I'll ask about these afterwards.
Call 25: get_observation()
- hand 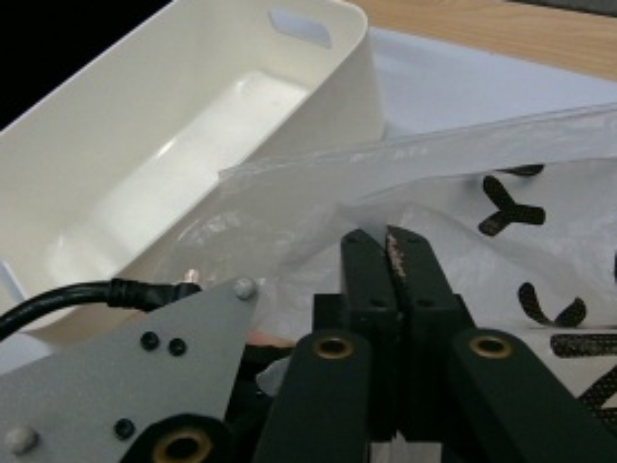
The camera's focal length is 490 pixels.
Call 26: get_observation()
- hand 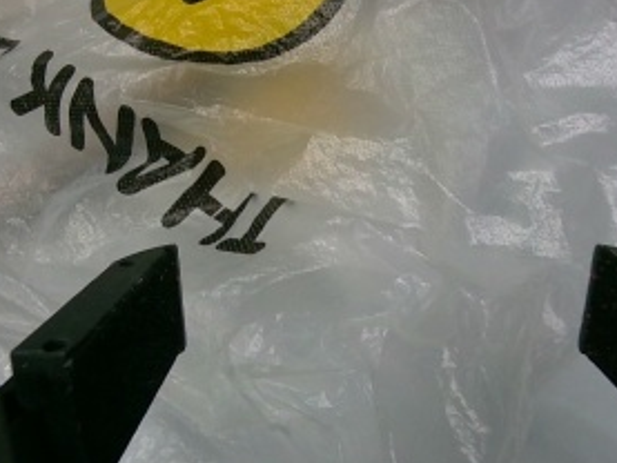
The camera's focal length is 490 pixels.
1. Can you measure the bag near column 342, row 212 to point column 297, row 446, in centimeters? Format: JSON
{"value_cm": 7.1}
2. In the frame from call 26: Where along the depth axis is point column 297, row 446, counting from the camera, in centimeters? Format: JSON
{"value_cm": 13.4}
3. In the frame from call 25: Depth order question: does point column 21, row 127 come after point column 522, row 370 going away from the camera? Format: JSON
{"value": true}
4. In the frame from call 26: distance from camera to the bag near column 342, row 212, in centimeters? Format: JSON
{"value_cm": 15.9}
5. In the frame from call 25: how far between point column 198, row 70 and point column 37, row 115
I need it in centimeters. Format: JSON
{"value_cm": 13.8}
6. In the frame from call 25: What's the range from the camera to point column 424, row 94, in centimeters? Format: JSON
{"value_cm": 38.0}
